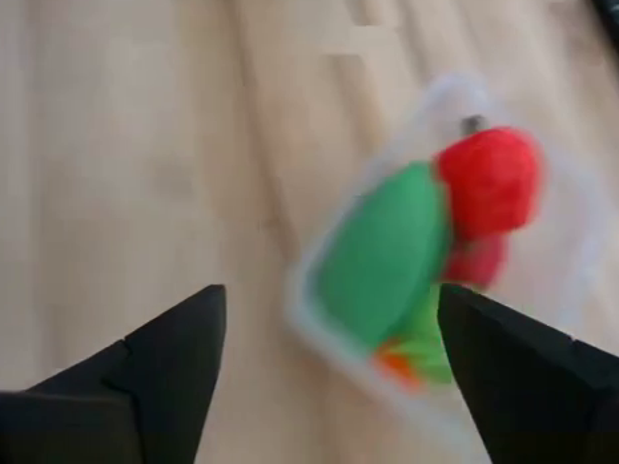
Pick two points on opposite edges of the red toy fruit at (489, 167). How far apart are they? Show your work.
Real span ≈ 5.6 cm
Edge pixels: (479, 132), (508, 232)
Apparent span = √((508 − 479)² + (232 − 132)²) = 104 px
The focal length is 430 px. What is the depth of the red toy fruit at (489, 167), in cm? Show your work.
Depth = focal length × real span ÷ apparent span = 430 × 5.6 ÷ 104 = 23.2 cm
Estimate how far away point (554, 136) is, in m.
0.381
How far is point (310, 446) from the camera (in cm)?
23.3
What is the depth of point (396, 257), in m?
0.186
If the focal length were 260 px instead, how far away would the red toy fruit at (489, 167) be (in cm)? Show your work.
Depth = focal length × real span ÷ apparent span = 260 × 5.6 ÷ 104 = 14.0 cm
